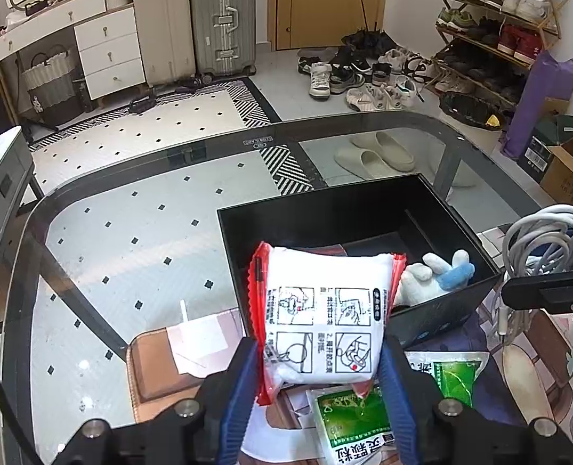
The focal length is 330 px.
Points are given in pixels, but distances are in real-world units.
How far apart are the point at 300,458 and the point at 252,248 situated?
0.535 feet

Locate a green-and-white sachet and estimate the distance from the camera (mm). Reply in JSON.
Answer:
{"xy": [349, 423], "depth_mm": 186}

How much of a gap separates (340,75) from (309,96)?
22.5 cm

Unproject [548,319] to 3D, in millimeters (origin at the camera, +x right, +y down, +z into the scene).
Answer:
(255, 81, 237)

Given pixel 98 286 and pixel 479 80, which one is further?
pixel 479 80

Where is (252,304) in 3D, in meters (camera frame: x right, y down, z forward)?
(-0.013, 0.027, 0.121)

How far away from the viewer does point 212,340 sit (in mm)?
241

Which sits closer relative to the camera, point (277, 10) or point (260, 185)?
point (260, 185)

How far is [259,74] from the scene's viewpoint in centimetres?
179.2

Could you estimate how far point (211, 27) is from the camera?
4.888 ft

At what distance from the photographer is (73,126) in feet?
4.95

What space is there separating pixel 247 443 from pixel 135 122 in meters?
1.59

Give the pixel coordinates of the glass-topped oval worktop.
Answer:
[110,237]

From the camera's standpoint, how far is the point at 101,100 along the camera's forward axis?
5.242 ft

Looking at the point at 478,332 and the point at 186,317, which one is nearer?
the point at 478,332

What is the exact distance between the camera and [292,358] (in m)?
0.10

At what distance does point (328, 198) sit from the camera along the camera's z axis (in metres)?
0.26

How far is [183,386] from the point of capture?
0.701ft

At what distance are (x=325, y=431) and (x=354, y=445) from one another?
0.02 meters
